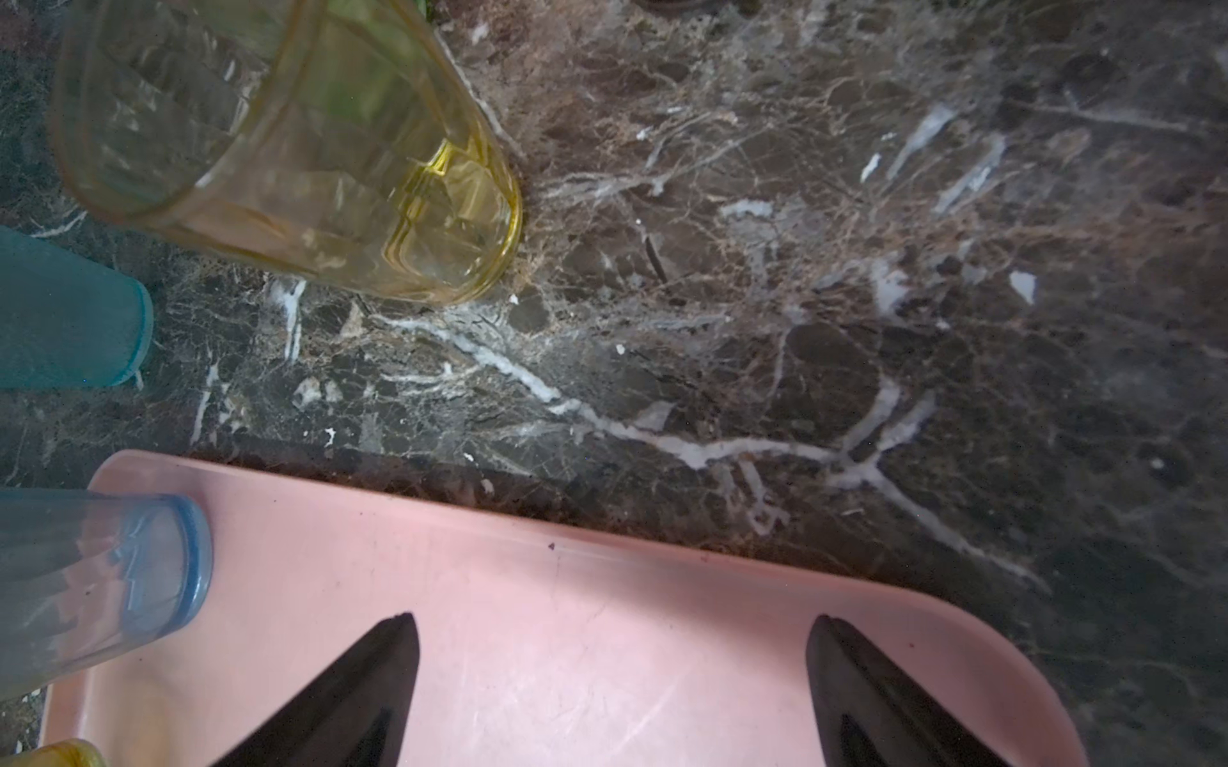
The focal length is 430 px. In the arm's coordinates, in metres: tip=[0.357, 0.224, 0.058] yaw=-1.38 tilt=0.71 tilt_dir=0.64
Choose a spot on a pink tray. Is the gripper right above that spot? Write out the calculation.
Pink tray: pixel (607, 648)
Where the gripper would land: (650, 595)
Offset right in the image ≈ -0.014 m
Offset up in the image ≈ -0.017 m
Image right, in the arm's axes = (cos(yaw), sin(yaw)) = (cos(-1.38), sin(-1.38)) = (0.190, -0.982)
Image up, in the arm's axes = (-sin(yaw), cos(yaw)) = (0.982, 0.190)
Move = offset right * image right + offset up * image up = -0.014 * (0.190, -0.982) + (-0.017) * (0.982, 0.190) = (-0.019, 0.011) m
New position = tip + move = (0.357, 0.224) + (-0.019, 0.011) = (0.338, 0.235) m
Distance to move = sqrt((-0.019)^2 + 0.011^2) = 0.022 m
Lined up (within 0.02 m)? 0.022 >= 0.02, so no
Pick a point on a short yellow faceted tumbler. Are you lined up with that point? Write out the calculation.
Short yellow faceted tumbler: pixel (275, 131)
Where the gripper would land: (650, 595)
Offset right in the image ≈ -0.046 m
Offset up in the image ≈ 0.092 m
Image right, in the arm's axes = (cos(yaw), sin(yaw)) = (cos(-1.38), sin(-1.38)) = (0.190, -0.982)
Image up, in the arm's axes = (-sin(yaw), cos(yaw)) = (0.982, 0.190)
Move = offset right * image right + offset up * image up = -0.046 * (0.190, -0.982) + 0.092 * (0.982, 0.190) = (0.082, 0.063) m
New position = tip + move = (0.357, 0.224) + (0.082, 0.063) = (0.439, 0.287) m
Distance to move = sqrt(0.082^2 + 0.063^2) = 0.103 m
Lined up (within 0.02 m)? 0.103 >= 0.02, so no
